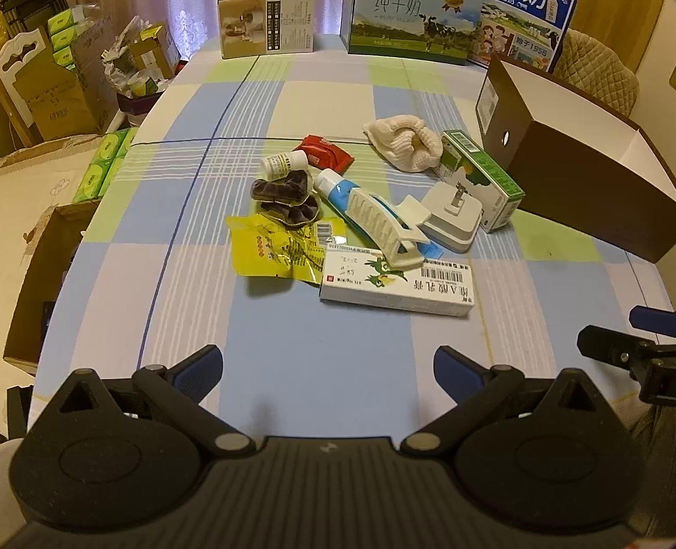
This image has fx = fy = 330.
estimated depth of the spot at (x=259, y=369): 23.7 centimeters
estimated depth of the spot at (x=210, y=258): 28.6 centimeters
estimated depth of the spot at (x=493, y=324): 27.3 centimeters
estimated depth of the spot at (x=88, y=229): 29.0 centimeters
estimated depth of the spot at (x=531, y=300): 29.0 centimeters
